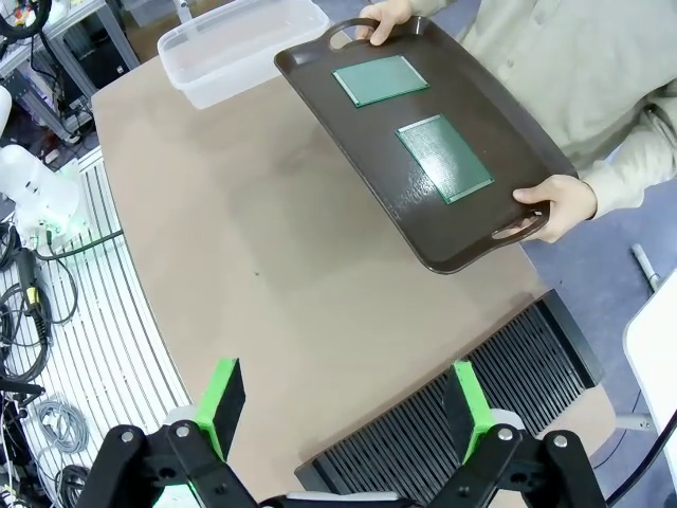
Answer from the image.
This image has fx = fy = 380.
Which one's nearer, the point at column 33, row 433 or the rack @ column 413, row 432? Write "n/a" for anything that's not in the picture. rack @ column 413, row 432
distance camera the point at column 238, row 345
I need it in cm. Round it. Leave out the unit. 56
